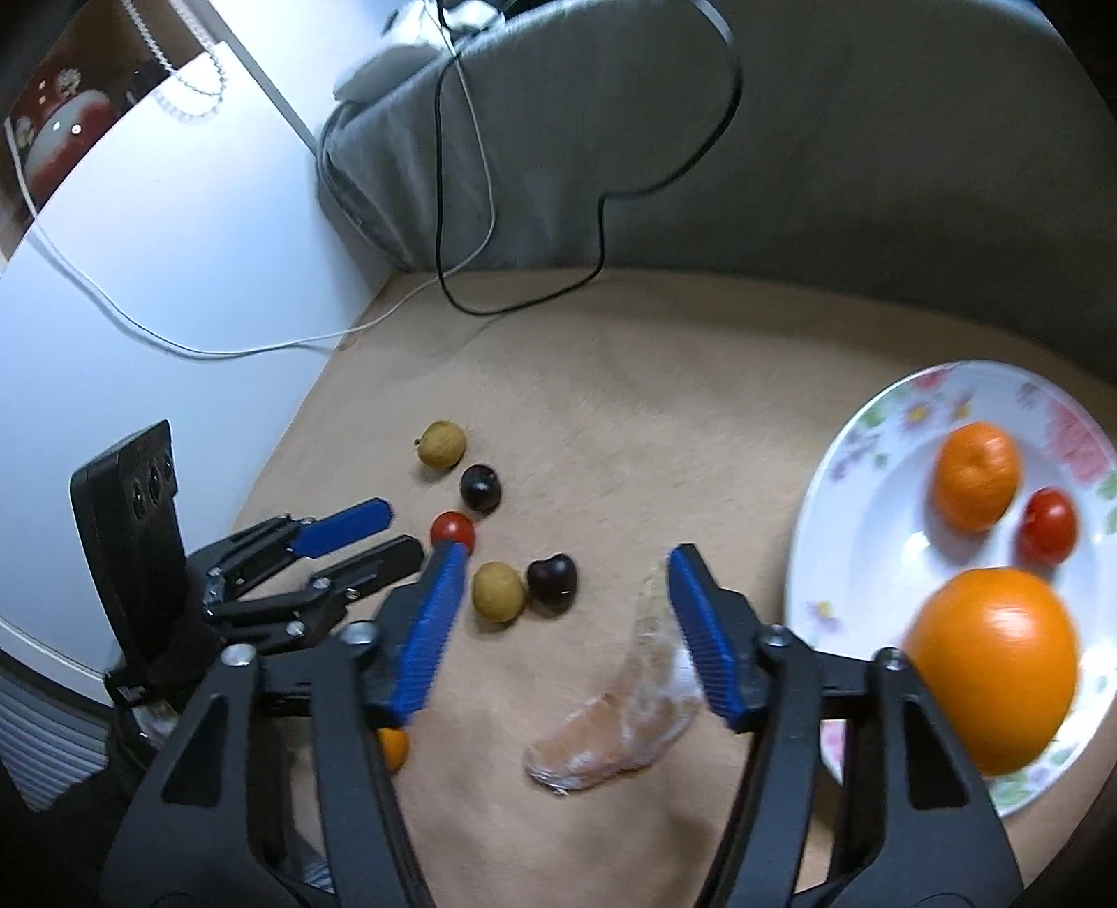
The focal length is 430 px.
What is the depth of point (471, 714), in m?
0.166
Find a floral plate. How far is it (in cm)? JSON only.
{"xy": [870, 550], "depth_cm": 12.8}
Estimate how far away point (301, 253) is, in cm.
35.2
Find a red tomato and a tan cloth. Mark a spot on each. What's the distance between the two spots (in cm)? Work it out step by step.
Red tomato: at (452, 528), depth ~ 20.9 cm
Tan cloth: at (641, 414), depth ~ 21.8 cm
Offset across the image ~ 11.2 cm
Depth offset = 21.8 - 20.9 = 0.9 cm
Total distance = sqrt(offset across the image**2 + depth offset**2) = sqrt(11.2**2 + 0.9**2) = 11.2 cm
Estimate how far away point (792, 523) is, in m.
0.158
